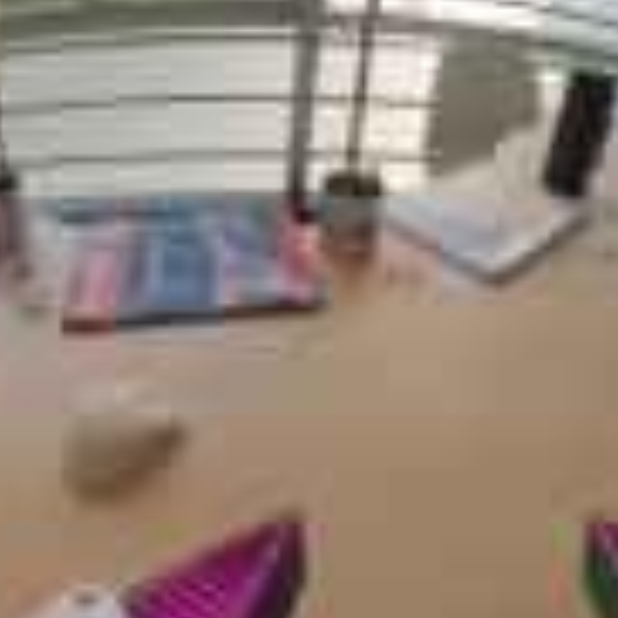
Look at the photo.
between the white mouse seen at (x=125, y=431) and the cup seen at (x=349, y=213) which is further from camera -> The cup.
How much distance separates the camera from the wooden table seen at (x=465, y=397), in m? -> About 0.528 m.
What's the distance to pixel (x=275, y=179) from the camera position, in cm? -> About 218.3 cm.
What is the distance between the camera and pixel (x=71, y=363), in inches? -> About 21.3 in.
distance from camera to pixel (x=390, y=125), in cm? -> About 204.0 cm.
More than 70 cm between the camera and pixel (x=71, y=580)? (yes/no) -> No.
